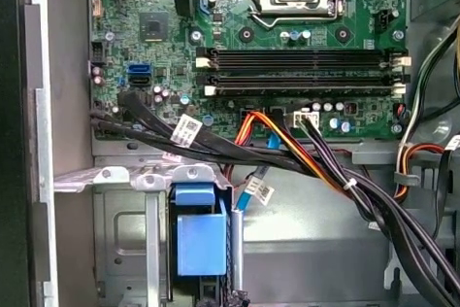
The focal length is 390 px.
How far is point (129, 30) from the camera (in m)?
0.295
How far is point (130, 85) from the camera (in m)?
0.294
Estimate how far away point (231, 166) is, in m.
0.254
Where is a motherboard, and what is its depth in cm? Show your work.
Position in the image: (222, 23)
Opposite edges: (90, 34), (405, 34)
Apparent size = 405 − 90 = 315 px
Physical size ≈ 24.4 cm
Depth = focal length × physical size / apparent size = 390 × 24.4 / 315 = 30.2 cm
